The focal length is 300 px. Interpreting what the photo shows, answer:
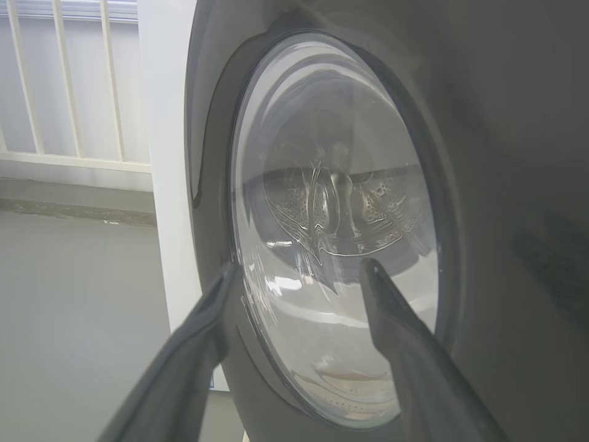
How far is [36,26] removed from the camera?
1.18 meters

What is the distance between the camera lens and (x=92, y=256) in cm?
107.8

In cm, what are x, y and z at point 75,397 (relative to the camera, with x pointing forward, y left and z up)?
(58.4, 43.4, -34.9)

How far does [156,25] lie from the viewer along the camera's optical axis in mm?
372

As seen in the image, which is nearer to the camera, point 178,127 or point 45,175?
point 178,127

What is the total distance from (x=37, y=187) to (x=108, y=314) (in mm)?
1031

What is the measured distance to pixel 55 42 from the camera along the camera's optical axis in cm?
119.8

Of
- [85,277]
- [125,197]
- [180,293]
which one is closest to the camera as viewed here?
[180,293]

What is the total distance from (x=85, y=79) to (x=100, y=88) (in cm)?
6.4

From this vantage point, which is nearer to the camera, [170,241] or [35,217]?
[170,241]

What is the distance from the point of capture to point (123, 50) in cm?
120.2

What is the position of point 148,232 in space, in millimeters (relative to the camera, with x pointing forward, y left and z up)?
(1280, 606, -53)

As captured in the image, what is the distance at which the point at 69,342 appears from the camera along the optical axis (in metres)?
0.71

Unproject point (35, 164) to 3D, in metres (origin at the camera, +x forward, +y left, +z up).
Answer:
(1.455, 1.219, 0.264)

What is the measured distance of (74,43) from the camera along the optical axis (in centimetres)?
119.8

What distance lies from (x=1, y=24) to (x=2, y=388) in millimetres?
1357

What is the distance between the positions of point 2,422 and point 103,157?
109.3cm

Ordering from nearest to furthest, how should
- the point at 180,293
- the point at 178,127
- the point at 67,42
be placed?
1. the point at 178,127
2. the point at 180,293
3. the point at 67,42

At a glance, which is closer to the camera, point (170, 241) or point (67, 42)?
point (170, 241)

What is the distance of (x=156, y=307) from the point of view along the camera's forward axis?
2.808 ft

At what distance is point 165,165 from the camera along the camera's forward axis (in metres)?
0.43

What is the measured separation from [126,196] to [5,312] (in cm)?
74.5

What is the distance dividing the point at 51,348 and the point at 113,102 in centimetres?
96.1
